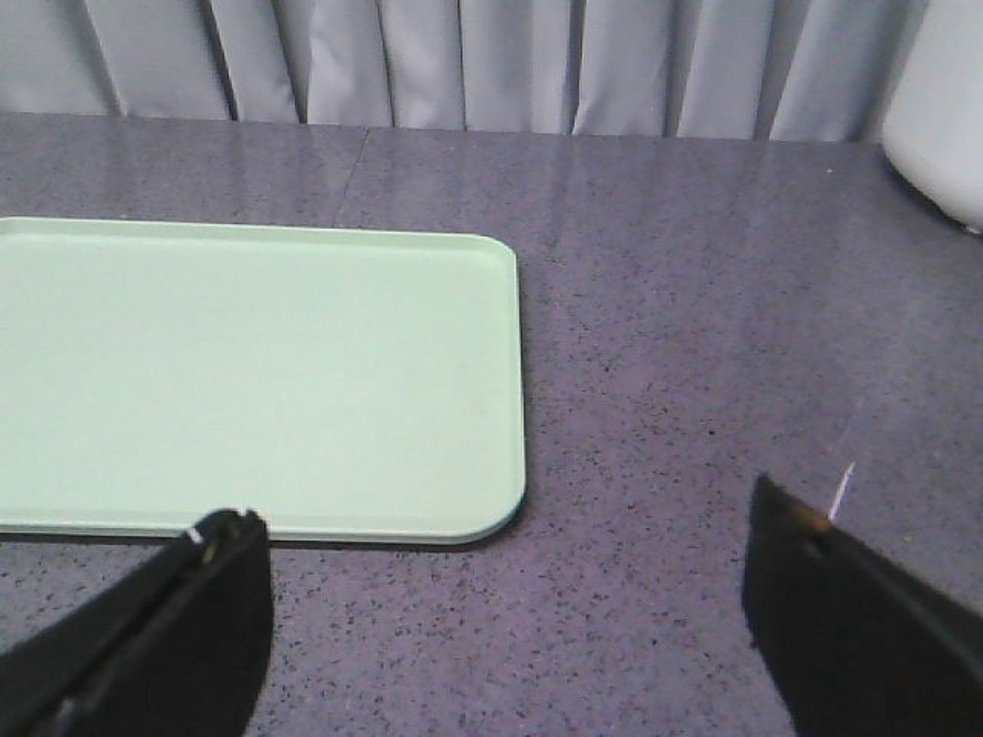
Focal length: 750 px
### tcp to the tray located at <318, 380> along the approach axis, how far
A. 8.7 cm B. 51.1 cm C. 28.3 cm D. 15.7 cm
C

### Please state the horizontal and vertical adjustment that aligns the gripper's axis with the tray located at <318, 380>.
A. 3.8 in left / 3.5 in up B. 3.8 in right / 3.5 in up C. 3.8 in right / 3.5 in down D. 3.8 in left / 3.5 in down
D

